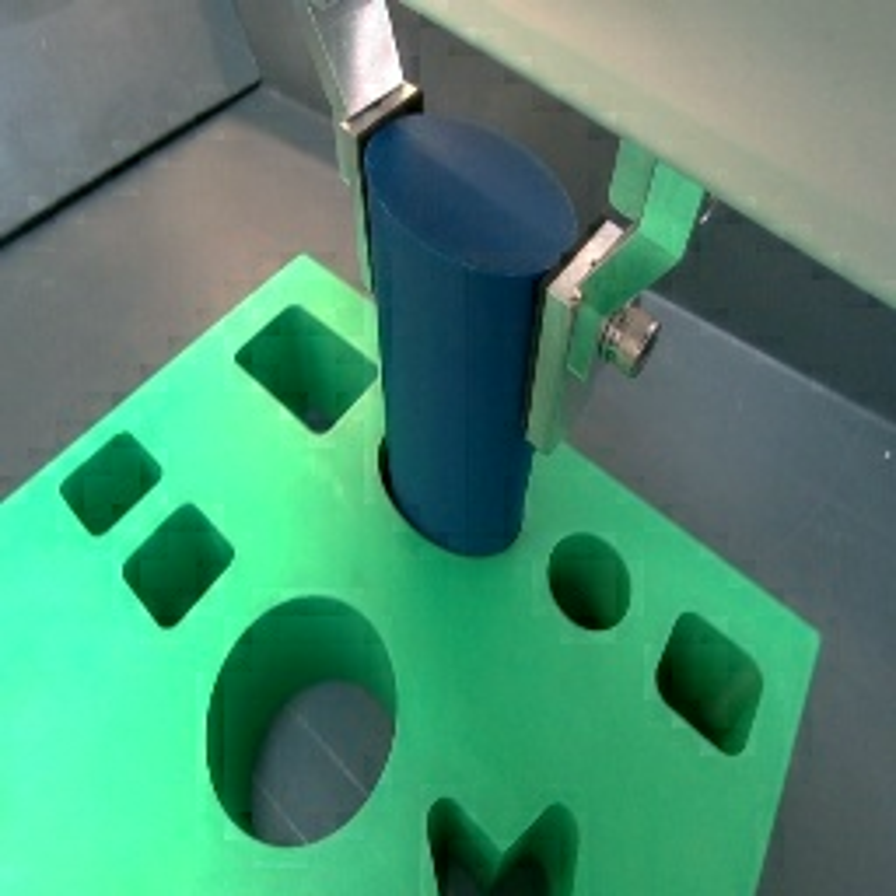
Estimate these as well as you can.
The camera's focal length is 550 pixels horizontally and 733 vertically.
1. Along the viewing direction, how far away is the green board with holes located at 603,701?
roughly 154 mm
